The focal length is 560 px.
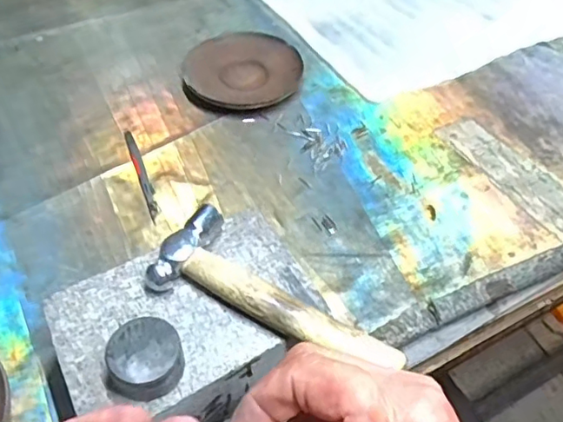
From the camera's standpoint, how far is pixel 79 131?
50.0 centimetres

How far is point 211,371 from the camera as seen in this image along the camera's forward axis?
296 millimetres

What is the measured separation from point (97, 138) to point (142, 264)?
0.198 meters

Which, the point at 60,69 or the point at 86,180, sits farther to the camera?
the point at 60,69

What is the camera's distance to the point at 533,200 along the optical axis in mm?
469

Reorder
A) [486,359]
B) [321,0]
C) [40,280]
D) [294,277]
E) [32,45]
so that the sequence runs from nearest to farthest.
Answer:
1. [294,277]
2. [40,280]
3. [32,45]
4. [321,0]
5. [486,359]

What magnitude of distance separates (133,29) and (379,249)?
37.9 cm

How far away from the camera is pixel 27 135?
0.495m

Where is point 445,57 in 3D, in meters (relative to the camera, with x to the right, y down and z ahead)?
(0.170, -0.159, 0.589)

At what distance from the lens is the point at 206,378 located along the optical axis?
0.294 m

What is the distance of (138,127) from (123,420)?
0.348 m

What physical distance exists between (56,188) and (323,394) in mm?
345

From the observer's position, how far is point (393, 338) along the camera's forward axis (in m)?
0.369

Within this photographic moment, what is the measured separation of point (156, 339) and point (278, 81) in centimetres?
33.1

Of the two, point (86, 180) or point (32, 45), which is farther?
point (32, 45)

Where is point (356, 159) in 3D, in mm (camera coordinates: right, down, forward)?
(65, -45, 492)

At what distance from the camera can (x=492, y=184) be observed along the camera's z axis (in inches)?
18.84

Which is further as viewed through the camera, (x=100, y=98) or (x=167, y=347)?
(x=100, y=98)

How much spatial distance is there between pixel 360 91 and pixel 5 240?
345 millimetres

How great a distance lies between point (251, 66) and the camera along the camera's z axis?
0.555 metres

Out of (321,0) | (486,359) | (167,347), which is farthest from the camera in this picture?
(486,359)

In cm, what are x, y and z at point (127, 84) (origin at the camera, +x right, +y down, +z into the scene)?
(-15.0, -12.3, 53.9)

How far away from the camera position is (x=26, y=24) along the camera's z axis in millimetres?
612
